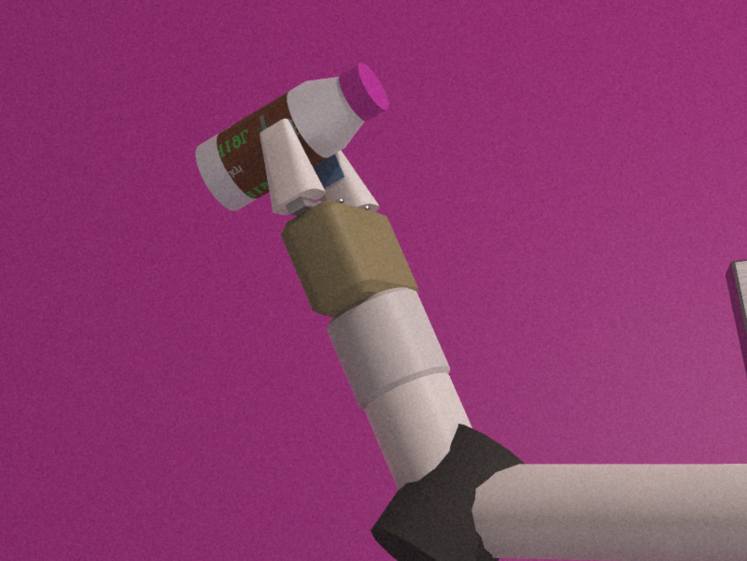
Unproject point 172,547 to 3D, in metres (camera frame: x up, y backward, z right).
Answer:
(-0.268, -2.072, -0.202)

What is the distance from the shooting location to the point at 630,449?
2107mm

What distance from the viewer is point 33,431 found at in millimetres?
2115

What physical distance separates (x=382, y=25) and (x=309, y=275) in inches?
47.33

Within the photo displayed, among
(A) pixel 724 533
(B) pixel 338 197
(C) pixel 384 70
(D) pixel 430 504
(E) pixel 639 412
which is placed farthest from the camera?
(C) pixel 384 70

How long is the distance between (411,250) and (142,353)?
303mm

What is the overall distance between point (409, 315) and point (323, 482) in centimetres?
100.5

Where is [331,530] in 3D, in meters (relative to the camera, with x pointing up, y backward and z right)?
(-0.252, -2.078, -0.043)

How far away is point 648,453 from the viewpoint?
2.105 metres

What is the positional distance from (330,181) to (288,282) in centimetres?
100.0

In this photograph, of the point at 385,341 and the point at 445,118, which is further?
the point at 445,118

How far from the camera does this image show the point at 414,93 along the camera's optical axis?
2248mm

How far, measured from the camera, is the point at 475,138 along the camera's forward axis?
2.229 m

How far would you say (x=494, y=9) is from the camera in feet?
7.490

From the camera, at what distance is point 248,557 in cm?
206.9

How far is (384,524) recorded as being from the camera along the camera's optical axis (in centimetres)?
108.2

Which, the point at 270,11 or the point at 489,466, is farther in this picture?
the point at 270,11
